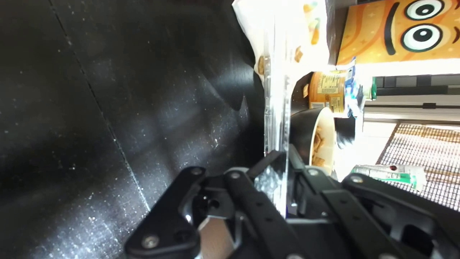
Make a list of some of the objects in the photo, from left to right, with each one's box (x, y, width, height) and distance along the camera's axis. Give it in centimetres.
- white snack bag: [232, 0, 97, 81]; 40.0 cm
- black bowl: [289, 108, 47, 66]; 28.5 cm
- orange labeled jar: [308, 70, 41, 47]; 42.8 cm
- orange cereal box: [337, 0, 123, 76]; 56.7 cm

